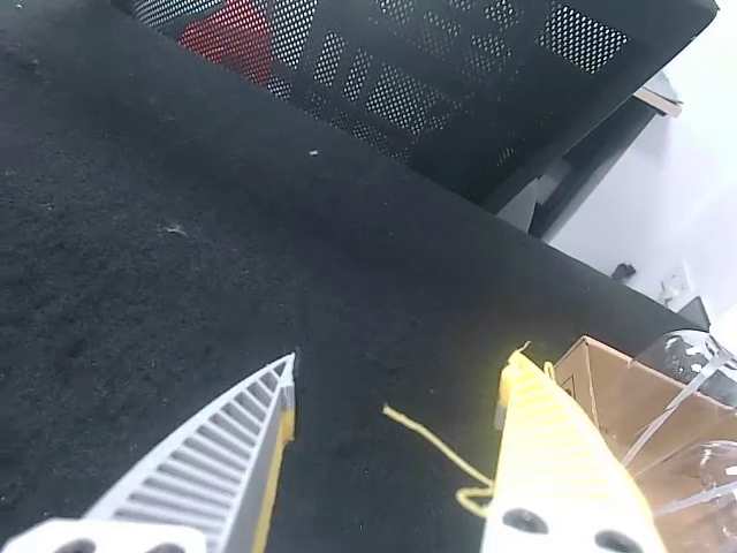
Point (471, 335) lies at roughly 34.5 cm from the camera.
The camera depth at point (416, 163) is 55.7 cm.
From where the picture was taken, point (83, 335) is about 24.2 cm away.
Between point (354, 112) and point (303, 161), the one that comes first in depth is point (303, 161).
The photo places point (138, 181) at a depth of 32.7 cm.
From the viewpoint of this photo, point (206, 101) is 42.5 cm away.
